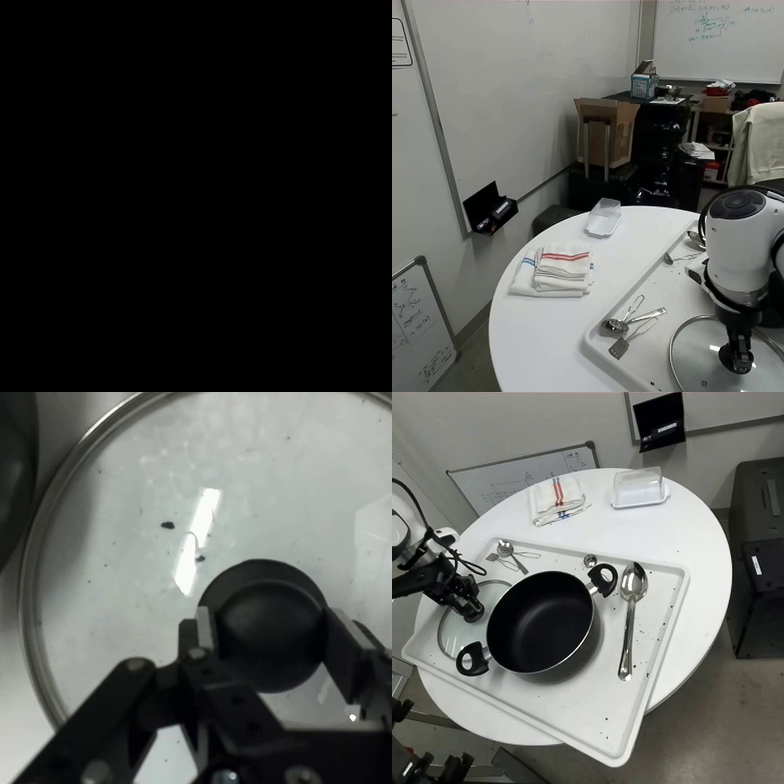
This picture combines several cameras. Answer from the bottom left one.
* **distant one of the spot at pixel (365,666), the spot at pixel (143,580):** spot at pixel (143,580)
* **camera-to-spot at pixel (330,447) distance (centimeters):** 19.9
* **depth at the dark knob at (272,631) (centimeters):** 15.0
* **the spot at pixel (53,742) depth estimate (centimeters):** 8.9
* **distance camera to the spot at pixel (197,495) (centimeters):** 20.7
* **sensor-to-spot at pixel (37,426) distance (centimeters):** 19.5
